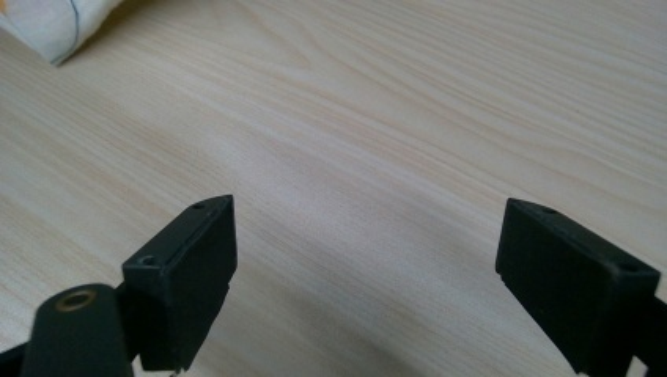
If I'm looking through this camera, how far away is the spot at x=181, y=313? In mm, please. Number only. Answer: 67
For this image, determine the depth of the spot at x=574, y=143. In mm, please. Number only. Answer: 178
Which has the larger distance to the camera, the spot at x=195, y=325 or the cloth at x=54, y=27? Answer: cloth at x=54, y=27
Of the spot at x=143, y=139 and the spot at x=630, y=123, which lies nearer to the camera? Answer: spot at x=143, y=139
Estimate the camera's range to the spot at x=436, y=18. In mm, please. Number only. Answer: 212
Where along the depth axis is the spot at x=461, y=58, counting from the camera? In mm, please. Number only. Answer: 198
